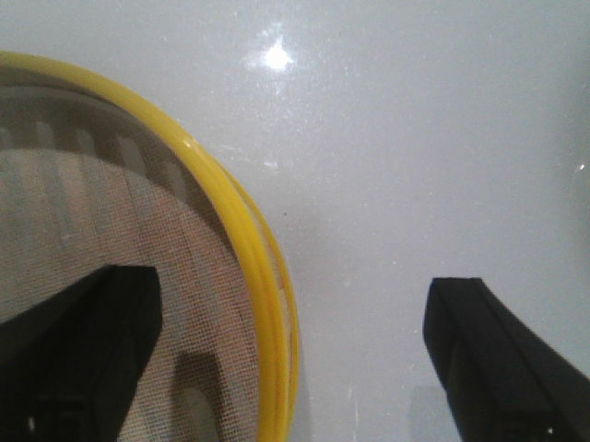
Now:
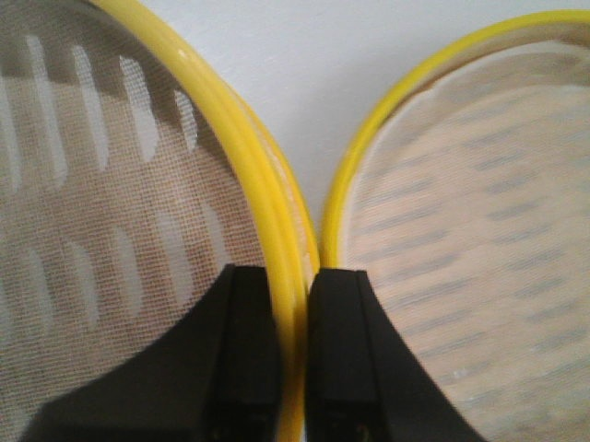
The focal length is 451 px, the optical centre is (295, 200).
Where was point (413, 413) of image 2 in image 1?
on the gripper
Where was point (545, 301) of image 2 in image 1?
out of view
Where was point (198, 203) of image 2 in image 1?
moved
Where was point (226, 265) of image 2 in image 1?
moved
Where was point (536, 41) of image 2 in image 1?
out of view
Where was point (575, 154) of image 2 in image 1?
out of view
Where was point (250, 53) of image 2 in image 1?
out of view
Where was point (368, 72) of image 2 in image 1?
out of view
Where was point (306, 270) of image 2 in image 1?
moved
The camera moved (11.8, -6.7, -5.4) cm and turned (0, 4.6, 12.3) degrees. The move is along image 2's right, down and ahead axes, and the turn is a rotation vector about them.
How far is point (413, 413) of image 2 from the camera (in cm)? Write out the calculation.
Match in image 1: it moves with the camera, so can't triangulate
Estimated depth: about 7.0 cm
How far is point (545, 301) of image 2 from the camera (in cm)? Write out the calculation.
Match in image 1: out of view, so can't triangulate
Estimated depth: about 23.3 cm
